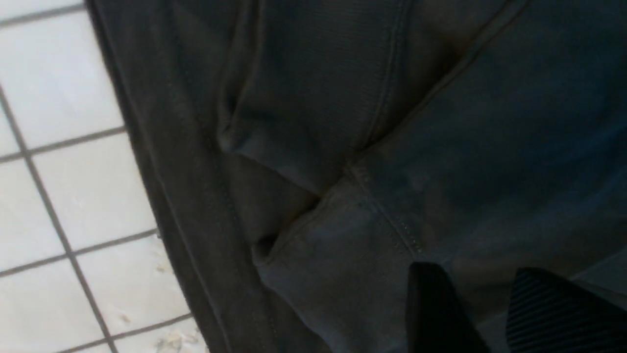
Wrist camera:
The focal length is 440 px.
1. Judge whether point [581, 38] lies more than 30 cm away from the camera. (yes/no)
No.
2. what is distance of point [96, 18] to the camera
I need it in centimetres.
14.2 cm.
3. What's nearer the camera in this picture, point [408, 145] or point [91, 23]?
Point [91, 23].
4. How far does the camera sit from point [276, 21] (centimetres)?
14.9 cm.
5. What is the depth value of point [155, 137] (centimetres)?
15.7 cm.
